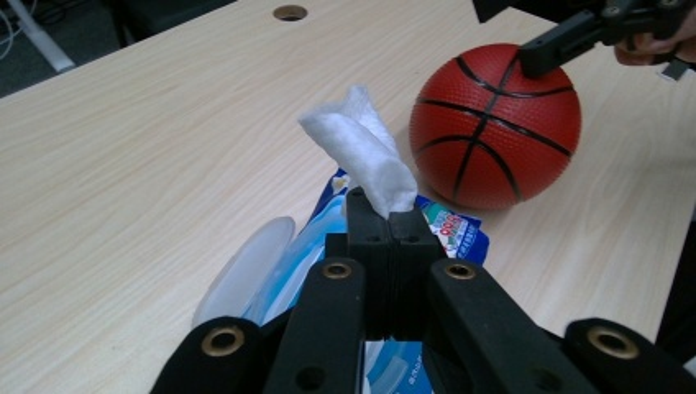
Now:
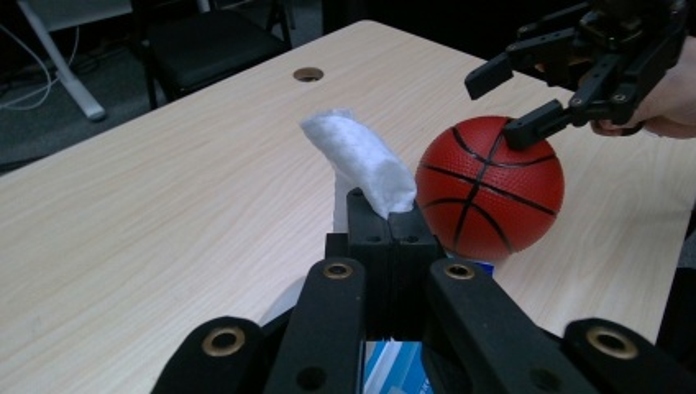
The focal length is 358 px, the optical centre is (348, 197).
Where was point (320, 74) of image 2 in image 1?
[304, 13]
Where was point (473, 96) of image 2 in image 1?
[482, 18]
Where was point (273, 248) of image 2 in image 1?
[250, 203]
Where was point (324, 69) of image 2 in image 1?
[307, 7]
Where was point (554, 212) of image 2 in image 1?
[569, 153]
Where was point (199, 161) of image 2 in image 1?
[166, 108]
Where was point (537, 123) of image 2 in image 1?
[561, 41]
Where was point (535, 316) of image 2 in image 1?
[540, 272]
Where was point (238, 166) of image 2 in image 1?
[211, 113]
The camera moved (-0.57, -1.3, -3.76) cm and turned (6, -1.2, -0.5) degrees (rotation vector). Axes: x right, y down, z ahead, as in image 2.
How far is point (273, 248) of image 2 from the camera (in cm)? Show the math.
In image 1: (250, 203)
Lens distortion: small
Without the rotation = (250, 203) rotated by (-6, 1.2, 0.5) degrees = (257, 240)
Disparity in x = 257 - 273 = -16 px
Pixels from centre = 257 - 348 = -91 px
Depth = (focal length * move right - pixels from centre * move ahead) / disparity = (358 * (-0.57) - (-91) * (-3.76)) / (-16) = (-204.06 - 342.16) / (-16) = -546.22 / (-16) = 34.1 cm
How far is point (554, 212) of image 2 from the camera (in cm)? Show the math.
In image 1: (569, 153)
Lens distortion: small
Without the rotation = (569, 153) rotated by (-6, 1.2, 0.5) degrees = (578, 192)
Disparity in x = 578 - 554 = 24 px
Pixels from centre = 578 - 348 = 230 px
Depth = (focal length * move right - pixels from centre * move ahead) / disparity = (358 * (-0.57) - 230 * (-3.76)) / 24 = (-204.06 - (-864.8)) / 24 = 660.74 / 24 = 27.5 cm
